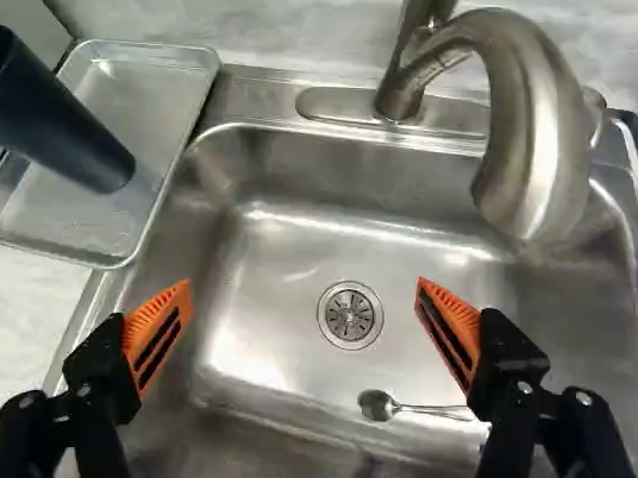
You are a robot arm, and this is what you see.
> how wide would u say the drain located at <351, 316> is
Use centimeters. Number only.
11.4
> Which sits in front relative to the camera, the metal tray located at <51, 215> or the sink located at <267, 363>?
metal tray
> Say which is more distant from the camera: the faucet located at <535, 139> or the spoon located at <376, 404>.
spoon
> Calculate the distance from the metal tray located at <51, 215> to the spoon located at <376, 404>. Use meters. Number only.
0.527
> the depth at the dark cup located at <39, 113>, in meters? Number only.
0.242
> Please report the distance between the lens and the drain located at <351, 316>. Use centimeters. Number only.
49.9
